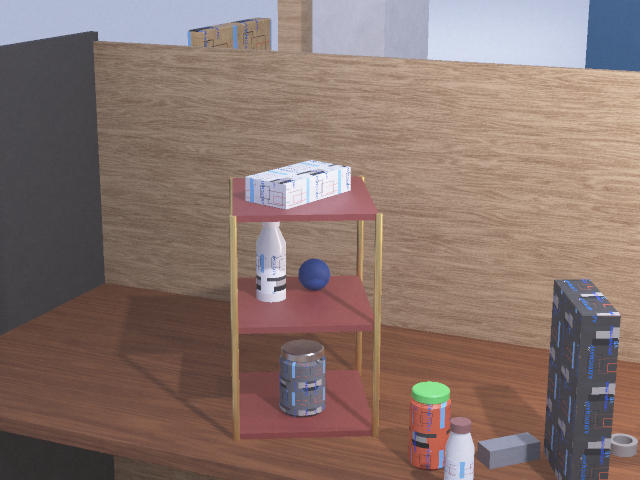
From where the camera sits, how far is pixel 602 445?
1716 millimetres

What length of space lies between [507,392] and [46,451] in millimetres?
1076

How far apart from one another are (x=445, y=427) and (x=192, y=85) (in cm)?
104.5

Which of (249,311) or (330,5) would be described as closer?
(249,311)

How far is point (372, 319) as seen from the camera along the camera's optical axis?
1924 mm

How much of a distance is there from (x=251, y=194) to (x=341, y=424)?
418 mm

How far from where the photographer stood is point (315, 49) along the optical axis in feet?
13.893

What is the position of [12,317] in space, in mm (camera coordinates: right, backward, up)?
(-640, -2432, -161)

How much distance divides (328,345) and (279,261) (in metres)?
0.413

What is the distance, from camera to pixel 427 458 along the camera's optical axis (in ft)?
5.976

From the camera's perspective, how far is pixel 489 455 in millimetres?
1833

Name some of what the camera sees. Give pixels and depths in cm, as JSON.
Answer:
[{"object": "bottle", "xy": [459, 451], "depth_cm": 168.6}]

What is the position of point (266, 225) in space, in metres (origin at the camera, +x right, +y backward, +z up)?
(-0.091, -1.980, 0.025)

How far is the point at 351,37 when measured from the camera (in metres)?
4.167

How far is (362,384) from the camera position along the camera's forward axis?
2136 mm

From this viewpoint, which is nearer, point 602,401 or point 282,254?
point 602,401

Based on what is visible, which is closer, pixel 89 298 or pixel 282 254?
pixel 282 254

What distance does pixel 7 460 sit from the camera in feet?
8.108
